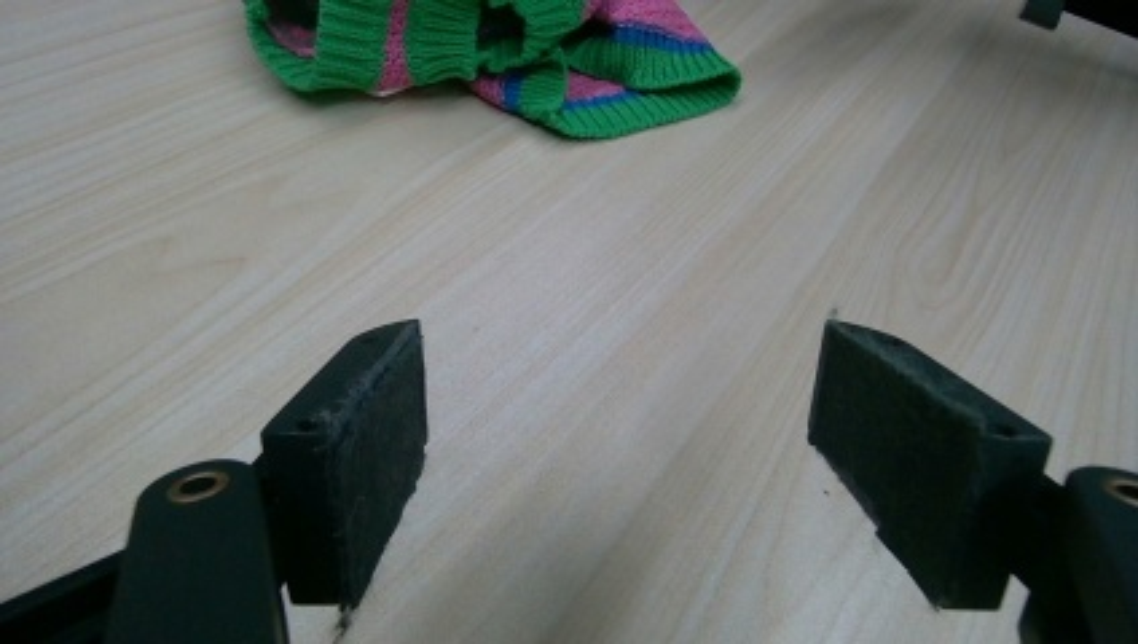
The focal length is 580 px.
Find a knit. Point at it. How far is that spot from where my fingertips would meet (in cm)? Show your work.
Where the fingertips would meet: at (618, 360), depth ~ 11.4 cm
Knit: at (602, 68), depth ~ 23.9 cm
Forward = object depth - fingertip depth = 23.9 - 11.4 = 12.5 cm
Right of the fingertips ~ 0.4 cm
Down from the fingertips ~ -11.2 cm
Straight-line distance = sqrt(forward**2 + right**2 + down**2) = sqrt(12.5**2 + 0.4**2 + (-11.2)**2) = 16.8 cm
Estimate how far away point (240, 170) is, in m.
0.191
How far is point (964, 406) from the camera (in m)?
0.068
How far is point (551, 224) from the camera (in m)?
0.195
